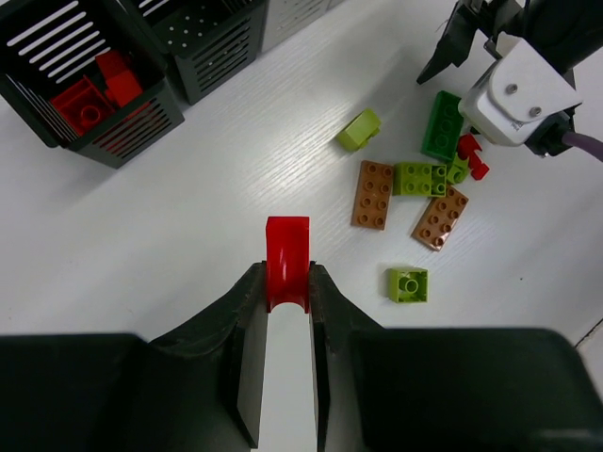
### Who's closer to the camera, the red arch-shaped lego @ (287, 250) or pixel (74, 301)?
the red arch-shaped lego @ (287, 250)

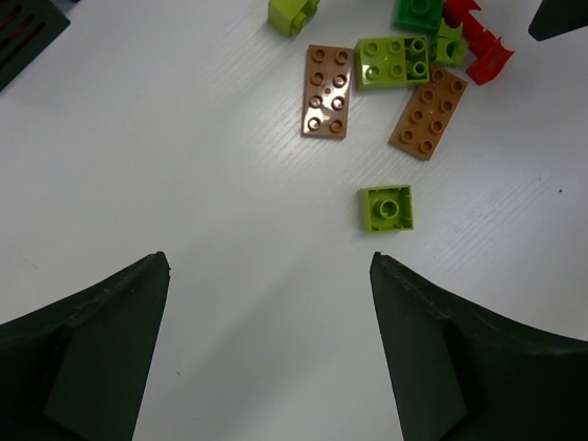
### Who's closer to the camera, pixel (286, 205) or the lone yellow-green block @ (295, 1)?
the lone yellow-green block @ (295, 1)

